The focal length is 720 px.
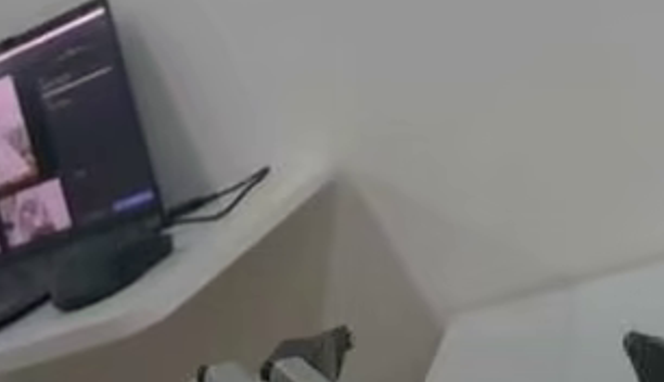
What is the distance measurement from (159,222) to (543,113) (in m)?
0.428

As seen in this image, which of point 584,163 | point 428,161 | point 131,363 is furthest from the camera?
point 131,363

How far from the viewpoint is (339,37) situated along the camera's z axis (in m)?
0.759

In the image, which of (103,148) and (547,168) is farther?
(103,148)

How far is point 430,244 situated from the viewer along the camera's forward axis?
789mm

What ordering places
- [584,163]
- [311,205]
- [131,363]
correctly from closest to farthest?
1. [584,163]
2. [311,205]
3. [131,363]

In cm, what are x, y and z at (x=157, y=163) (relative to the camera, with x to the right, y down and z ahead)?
(-20.0, -3.3, 89.4)

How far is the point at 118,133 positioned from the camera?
0.844 metres

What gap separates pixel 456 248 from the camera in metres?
0.777

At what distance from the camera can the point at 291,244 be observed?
0.857 m

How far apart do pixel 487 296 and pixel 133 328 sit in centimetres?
40.5

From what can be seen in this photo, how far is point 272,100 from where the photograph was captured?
2.662 feet

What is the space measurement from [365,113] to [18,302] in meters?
0.363

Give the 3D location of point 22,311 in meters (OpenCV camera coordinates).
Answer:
(-0.245, 0.097, 0.635)

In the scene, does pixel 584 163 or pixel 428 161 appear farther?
pixel 428 161

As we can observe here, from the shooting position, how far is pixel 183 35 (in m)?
0.830

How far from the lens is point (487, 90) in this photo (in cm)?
71.3

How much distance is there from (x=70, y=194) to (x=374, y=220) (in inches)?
13.80

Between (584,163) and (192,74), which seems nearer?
(584,163)

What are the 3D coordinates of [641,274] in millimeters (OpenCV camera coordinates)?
(309, 85, 678)

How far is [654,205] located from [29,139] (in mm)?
705

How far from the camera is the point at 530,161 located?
28.22 inches

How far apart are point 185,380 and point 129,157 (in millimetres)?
313
